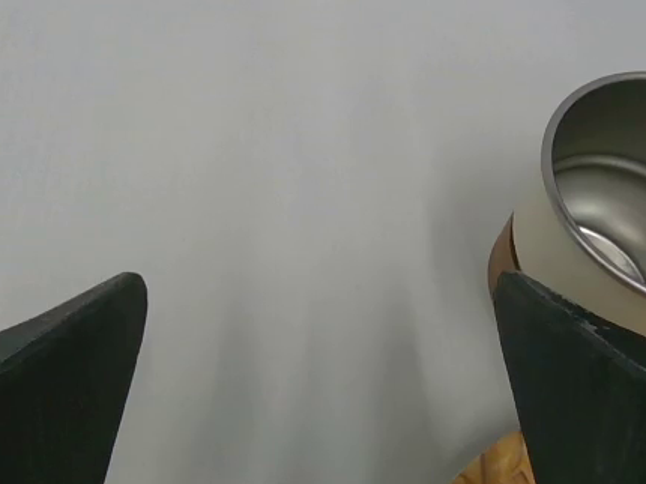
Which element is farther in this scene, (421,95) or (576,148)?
(421,95)

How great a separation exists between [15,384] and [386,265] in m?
0.161

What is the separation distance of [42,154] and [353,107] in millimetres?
138

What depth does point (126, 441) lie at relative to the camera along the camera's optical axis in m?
0.201

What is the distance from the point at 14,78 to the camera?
272mm

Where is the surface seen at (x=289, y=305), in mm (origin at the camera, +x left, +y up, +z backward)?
(13, -24, -225)

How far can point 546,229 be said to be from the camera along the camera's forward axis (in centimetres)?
17.1

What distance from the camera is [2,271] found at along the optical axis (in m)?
0.227

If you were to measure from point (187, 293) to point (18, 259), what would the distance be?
2.66 inches

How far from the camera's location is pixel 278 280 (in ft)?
0.754

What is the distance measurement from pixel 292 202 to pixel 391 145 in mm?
53

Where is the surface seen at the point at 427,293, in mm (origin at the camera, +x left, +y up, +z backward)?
(-41, -20, -229)

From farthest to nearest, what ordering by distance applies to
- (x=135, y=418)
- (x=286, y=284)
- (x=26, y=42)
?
(x=26, y=42)
(x=286, y=284)
(x=135, y=418)

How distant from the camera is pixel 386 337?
220 millimetres

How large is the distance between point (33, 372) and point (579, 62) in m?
0.284

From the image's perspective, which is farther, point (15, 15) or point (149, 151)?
point (15, 15)

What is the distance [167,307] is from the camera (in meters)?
0.223

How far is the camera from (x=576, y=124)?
190 mm

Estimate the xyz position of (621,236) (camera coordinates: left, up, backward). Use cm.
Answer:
(-11.5, 0.2, -22.4)

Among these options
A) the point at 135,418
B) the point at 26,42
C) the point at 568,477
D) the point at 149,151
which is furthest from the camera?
the point at 26,42

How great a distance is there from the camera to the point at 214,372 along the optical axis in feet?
0.697

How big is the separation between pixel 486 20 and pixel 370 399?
0.677 feet

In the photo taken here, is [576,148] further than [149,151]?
No
